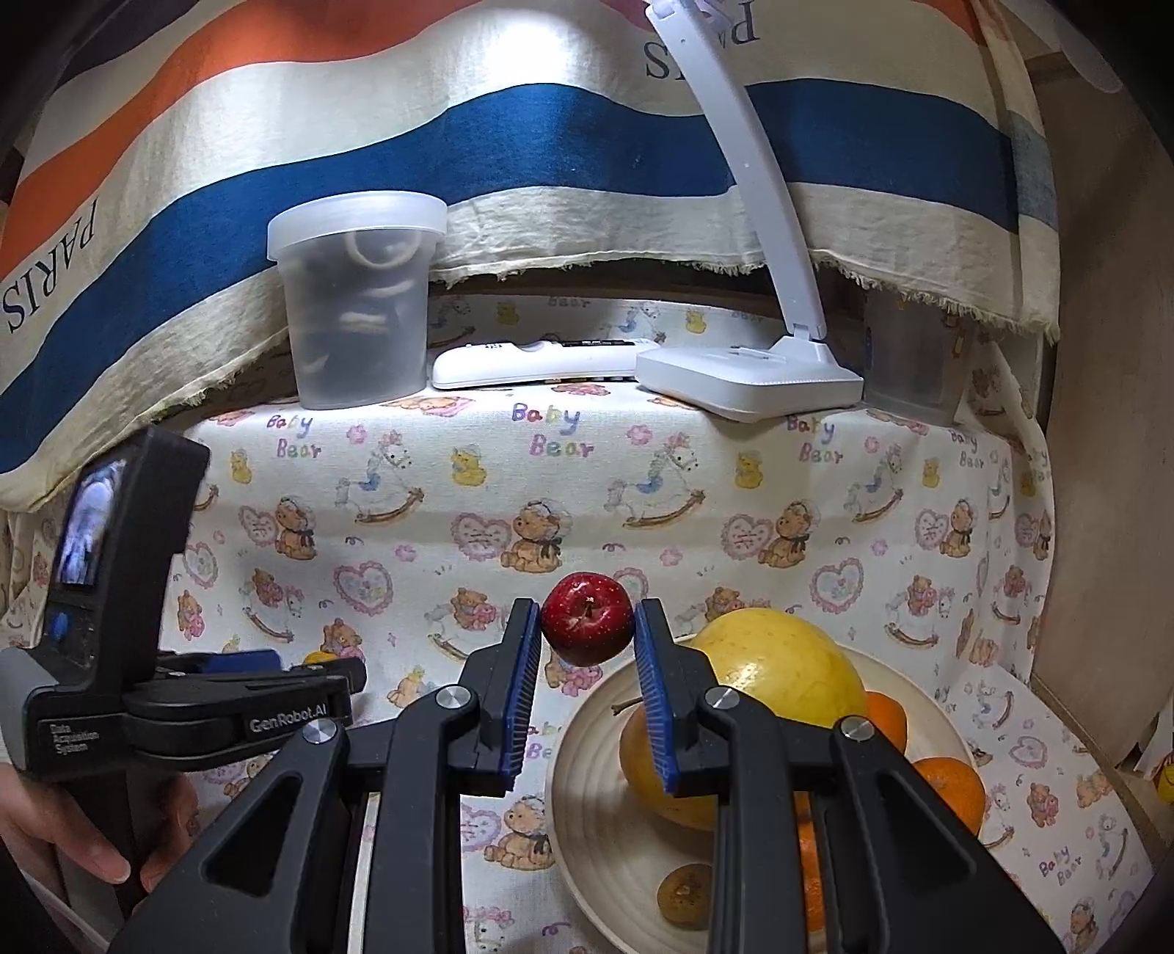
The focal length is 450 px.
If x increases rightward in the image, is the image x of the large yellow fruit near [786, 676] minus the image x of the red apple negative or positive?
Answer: Positive.
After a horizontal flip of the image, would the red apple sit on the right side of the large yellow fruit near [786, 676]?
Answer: Yes.
